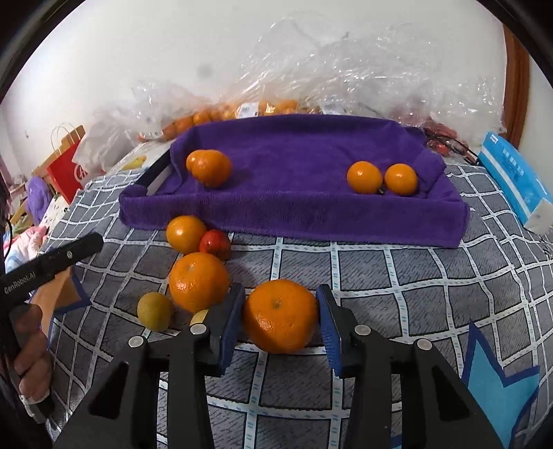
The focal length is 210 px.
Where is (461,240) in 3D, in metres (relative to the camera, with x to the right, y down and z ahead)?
(0.166, 0.004, 0.144)

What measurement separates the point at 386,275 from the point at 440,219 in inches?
2.57

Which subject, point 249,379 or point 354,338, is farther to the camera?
point 249,379

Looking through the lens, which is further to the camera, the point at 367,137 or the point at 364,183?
the point at 367,137

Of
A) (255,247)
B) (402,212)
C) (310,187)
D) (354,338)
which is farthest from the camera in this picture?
(310,187)

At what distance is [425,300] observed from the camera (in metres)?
0.115

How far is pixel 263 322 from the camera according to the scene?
0.093 meters

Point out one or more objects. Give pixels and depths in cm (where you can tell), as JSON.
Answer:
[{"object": "blue tissue pack", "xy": [515, 180]}, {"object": "small red fruit", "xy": [214, 244], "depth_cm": 14.8}, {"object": "purple towel", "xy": [294, 193], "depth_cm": 14.6}]

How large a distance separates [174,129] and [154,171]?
0.222 meters

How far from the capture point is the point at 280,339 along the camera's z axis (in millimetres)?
91

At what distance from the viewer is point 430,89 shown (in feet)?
0.679

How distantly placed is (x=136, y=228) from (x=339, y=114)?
0.342 m

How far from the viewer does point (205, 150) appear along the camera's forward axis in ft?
0.664

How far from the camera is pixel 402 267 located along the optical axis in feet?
0.448

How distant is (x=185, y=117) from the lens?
0.374m

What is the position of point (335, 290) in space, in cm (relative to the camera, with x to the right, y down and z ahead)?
(3.6, 3.6, 13.3)

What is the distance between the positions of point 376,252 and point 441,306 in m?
0.066

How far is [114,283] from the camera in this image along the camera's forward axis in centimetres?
14.7
